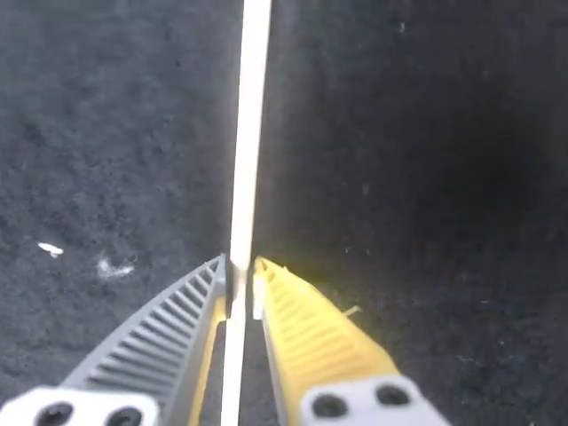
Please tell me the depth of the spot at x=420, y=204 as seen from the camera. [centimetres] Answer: around 12.2 cm
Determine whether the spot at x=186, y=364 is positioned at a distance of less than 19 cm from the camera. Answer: yes
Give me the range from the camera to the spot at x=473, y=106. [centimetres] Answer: around 11.0 cm
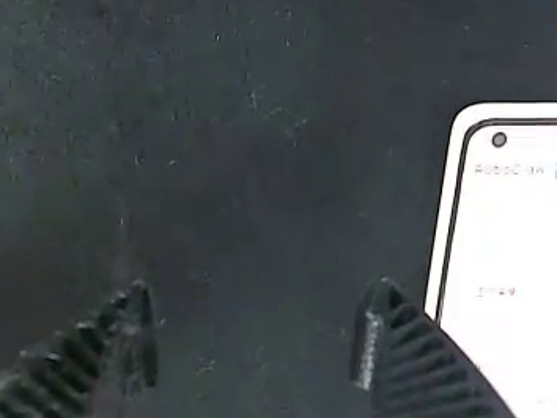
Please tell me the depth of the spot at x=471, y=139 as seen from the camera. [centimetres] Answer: around 24.9 cm
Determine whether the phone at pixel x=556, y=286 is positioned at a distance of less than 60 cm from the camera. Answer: yes
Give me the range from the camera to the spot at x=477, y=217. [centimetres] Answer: around 26.1 cm
